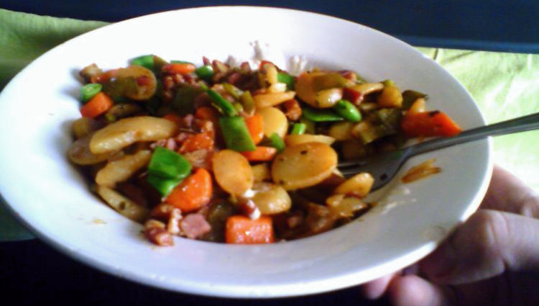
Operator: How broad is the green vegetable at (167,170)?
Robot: 1.6 centimetres.
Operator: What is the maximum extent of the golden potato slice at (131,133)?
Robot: 3.8 centimetres.
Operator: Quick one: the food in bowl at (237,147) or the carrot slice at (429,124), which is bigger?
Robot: The food in bowl.
